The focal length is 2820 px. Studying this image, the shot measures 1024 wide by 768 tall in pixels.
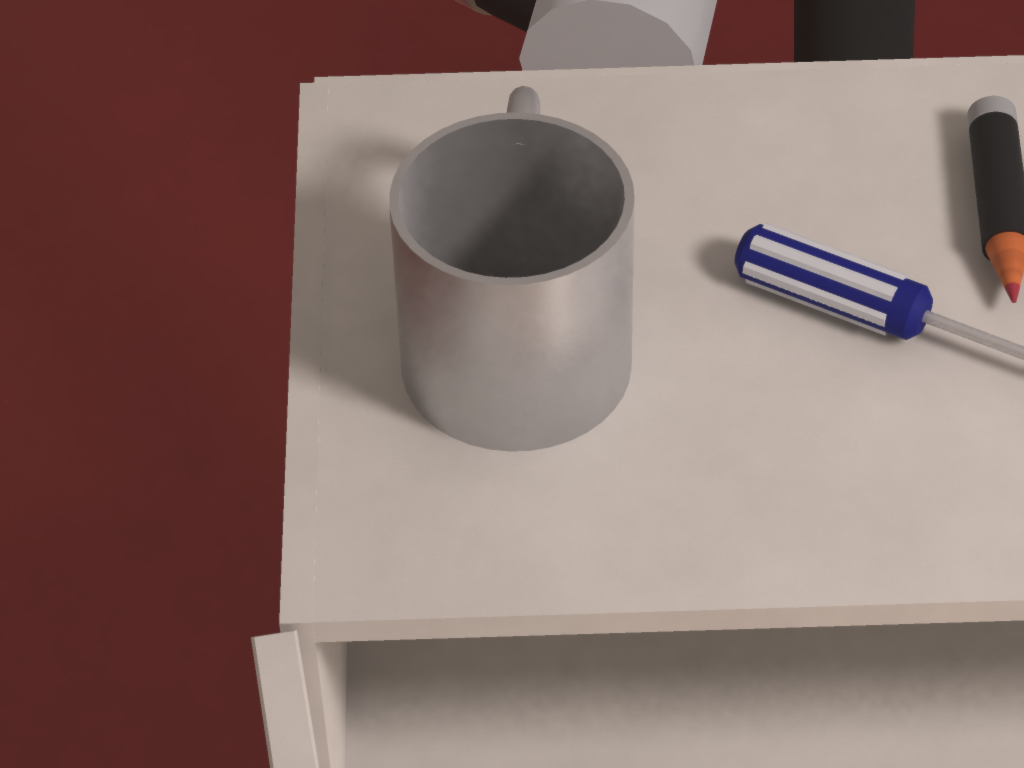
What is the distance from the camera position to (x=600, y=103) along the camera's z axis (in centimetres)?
100.4

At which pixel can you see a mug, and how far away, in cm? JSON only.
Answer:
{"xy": [515, 330], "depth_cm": 85.4}

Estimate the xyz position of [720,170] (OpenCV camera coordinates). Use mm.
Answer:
(73, -74, 980)

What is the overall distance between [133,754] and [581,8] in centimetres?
145.2

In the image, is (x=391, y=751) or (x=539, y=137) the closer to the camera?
(x=539, y=137)

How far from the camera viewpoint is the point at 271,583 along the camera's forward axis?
2675mm

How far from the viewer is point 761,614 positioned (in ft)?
2.808

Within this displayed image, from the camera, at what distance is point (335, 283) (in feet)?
3.109

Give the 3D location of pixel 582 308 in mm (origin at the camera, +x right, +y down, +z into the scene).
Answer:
(21, -23, 857)

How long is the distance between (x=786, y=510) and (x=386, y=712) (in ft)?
0.636

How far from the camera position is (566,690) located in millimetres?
1005

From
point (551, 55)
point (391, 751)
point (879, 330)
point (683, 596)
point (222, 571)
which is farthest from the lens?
point (222, 571)

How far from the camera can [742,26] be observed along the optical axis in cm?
319.1

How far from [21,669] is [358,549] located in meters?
1.802

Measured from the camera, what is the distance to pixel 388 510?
2.893ft

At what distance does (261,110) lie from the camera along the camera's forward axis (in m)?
3.114

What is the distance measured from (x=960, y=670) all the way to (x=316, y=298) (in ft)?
0.882

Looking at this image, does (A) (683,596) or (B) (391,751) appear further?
(B) (391,751)
